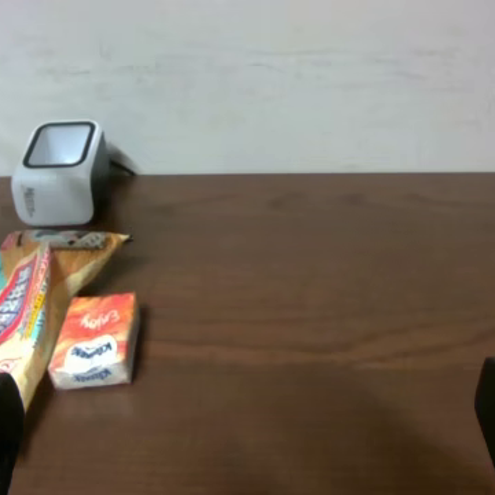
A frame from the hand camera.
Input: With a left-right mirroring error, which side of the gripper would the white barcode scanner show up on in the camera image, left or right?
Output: right
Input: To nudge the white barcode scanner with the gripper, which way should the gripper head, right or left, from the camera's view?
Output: left
